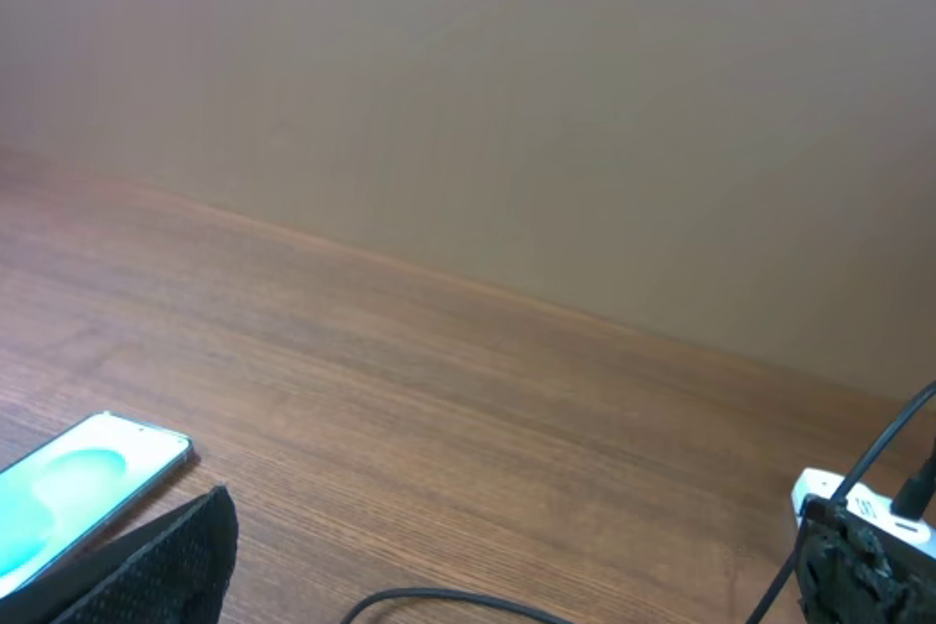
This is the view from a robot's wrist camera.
Prompt: How far are the gripper fingertips from the phone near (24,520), in cm?
Response: roughly 30.3 cm

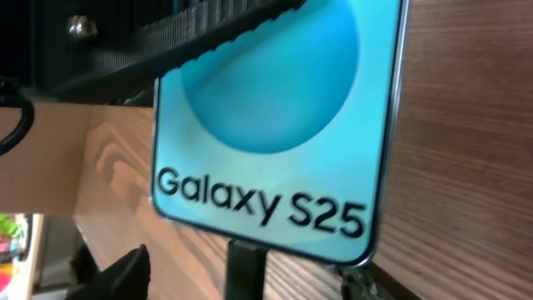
Prompt: How far are the gripper fingertips from the phone, in cm?
Response: roughly 4.5 cm

